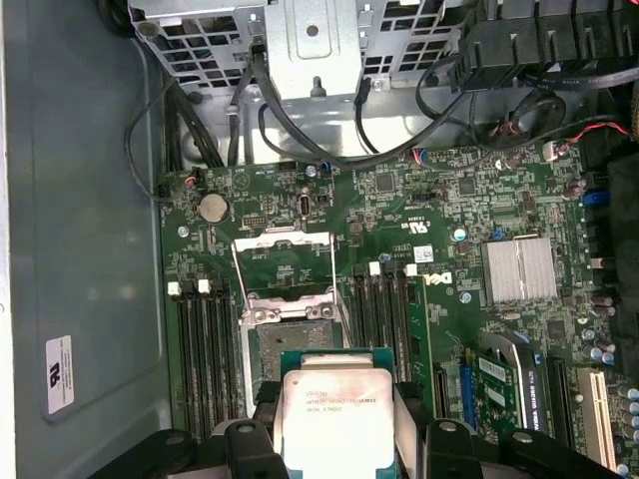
depth from camera for the point at 595,324 10.8 in
the point at 41,220 or the point at 154,270 nearer to camera the point at 41,220
How much is the distance from the point at 508,440 to the point at 412,357? 6.3 in
Give me the depth of the point at 380,88. 11.9 in
